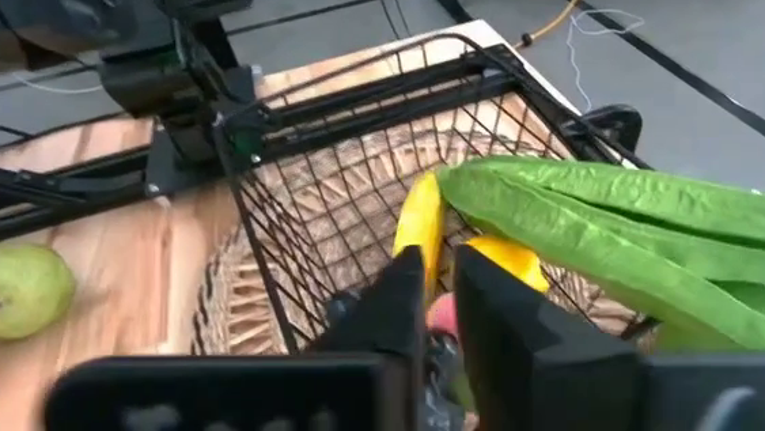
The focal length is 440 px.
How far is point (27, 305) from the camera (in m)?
0.339
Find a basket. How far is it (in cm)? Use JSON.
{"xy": [328, 152], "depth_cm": 47.6}
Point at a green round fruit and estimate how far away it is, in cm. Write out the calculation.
Pixel: (16, 280)
Edge pixels: (16, 244), (16, 337)
Size in pixels = 337 - 244 = 93 px
Real size ≈ 7.4 cm
Distance from the camera = focal length × real size / size in pixels = 440 × 7.4 / 93 = 35.0 cm
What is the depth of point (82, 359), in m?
0.348
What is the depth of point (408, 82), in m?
0.534
